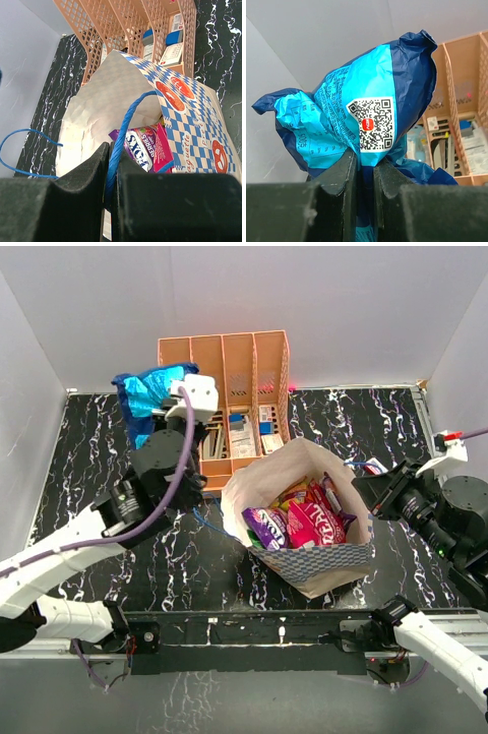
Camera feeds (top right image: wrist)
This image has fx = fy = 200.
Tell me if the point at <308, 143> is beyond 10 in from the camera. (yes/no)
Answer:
no
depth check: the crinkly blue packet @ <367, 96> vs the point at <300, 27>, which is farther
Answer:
the point at <300, 27>
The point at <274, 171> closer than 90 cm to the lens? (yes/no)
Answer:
yes
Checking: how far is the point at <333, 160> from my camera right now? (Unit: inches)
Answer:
4.9 in
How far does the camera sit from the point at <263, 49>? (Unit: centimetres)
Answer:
64.4 cm
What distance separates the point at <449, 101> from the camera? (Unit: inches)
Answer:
23.2 in
